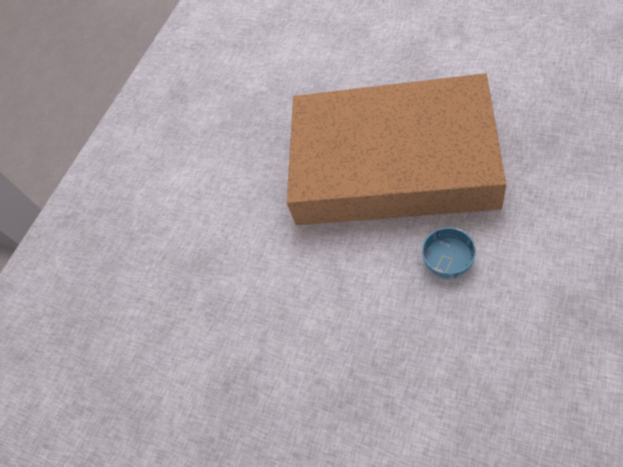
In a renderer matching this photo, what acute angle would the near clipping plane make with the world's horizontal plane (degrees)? 32°.
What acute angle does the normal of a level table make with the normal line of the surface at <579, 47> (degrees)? 0°.
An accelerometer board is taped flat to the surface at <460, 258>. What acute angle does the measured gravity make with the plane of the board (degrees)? 90°.
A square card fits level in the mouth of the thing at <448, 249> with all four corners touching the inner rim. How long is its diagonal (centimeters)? 5 centimetres.
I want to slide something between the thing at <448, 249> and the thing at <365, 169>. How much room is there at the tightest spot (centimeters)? 3 centimetres.
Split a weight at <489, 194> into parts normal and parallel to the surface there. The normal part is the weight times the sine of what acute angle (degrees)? 0°.
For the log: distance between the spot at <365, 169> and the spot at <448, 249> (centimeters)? 13 centimetres.
